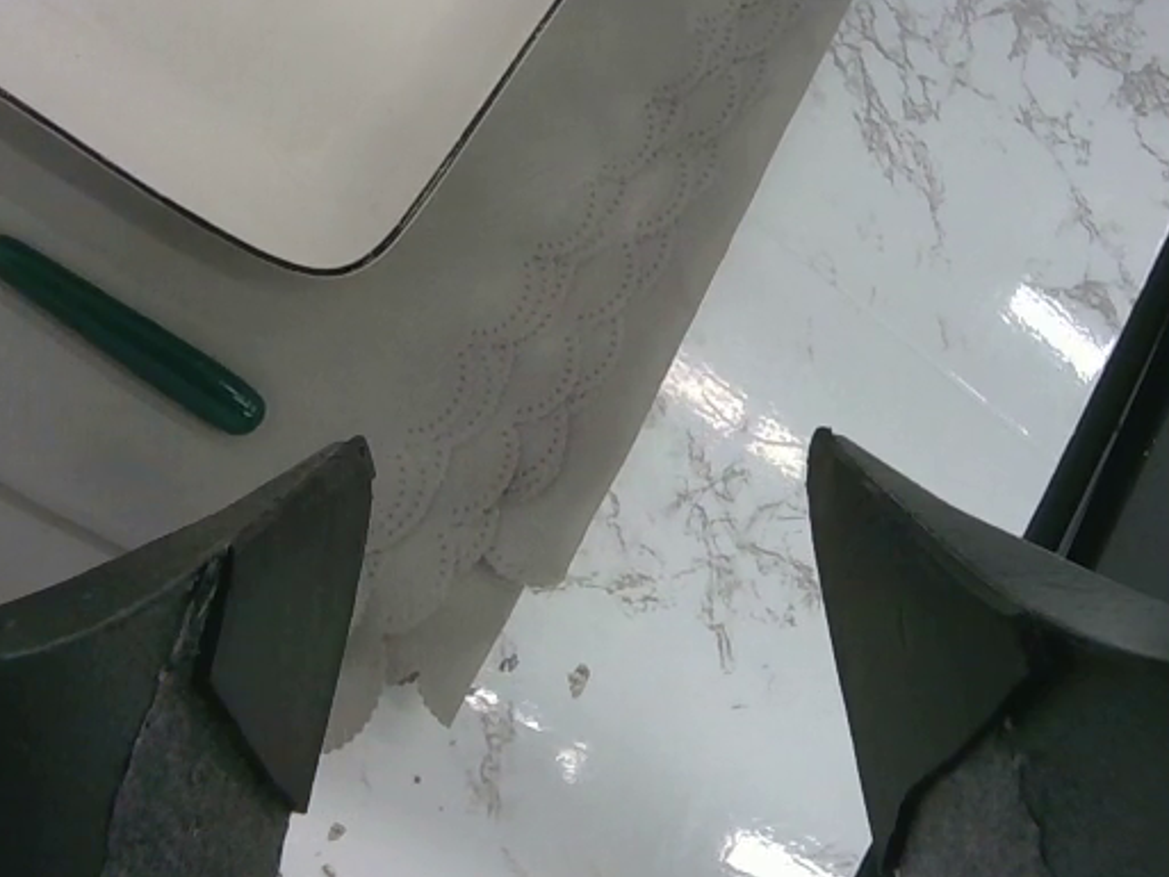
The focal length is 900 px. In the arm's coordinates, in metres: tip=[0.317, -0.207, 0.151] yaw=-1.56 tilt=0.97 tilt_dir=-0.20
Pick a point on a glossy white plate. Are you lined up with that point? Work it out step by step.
Glossy white plate: at (272, 1)
Where the gripper would land if lowered straight down: (466, 432)
Offset right in the picture ~ -0.058 m
Offset up in the picture ~ 0.123 m
Picture right, in the arm's axes = (cos(yaw), sin(yaw)) = (cos(-1.56), sin(-1.56)) = (0.011, -1.000)
Picture up, in the arm's axes = (-sin(yaw), cos(yaw)) = (1.000, 0.011)
Move = offset right * picture right + offset up * picture up = -0.058 * (0.011, -1.000) + 0.123 * (1.000, 0.011) = (0.122, 0.059) m
Goal = tip + move = (0.317, -0.207) + (0.122, 0.059) = (0.439, -0.148) m
Distance to move = sqrt(0.122**2 + 0.059**2) = 0.136 m
Lined up (within 0.02 m)? 0.136 >= 0.02, so no
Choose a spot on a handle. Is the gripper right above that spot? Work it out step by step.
Handle: at (131, 338)
Where the gripper would land if lowered straight down: (466, 432)
Offset right in the picture ~ -0.093 m
Offset up in the picture ~ 0.027 m
Picture right, in the arm's axes = (cos(yaw), sin(yaw)) = (cos(-1.56), sin(-1.56)) = (0.011, -1.000)
Picture up, in the arm's axes = (-sin(yaw), cos(yaw)) = (1.000, 0.011)
Move = offset right * picture right + offset up * picture up = -0.093 * (0.011, -1.000) + 0.027 * (1.000, 0.011) = (0.026, 0.093) m
Goal = tip + move = (0.317, -0.207) + (0.026, 0.093) = (0.343, -0.114) m
Distance to move = sqrt(0.026**2 + 0.093**2) = 0.097 m
Lined up (within 0.02 m)? 0.097 >= 0.02, so no
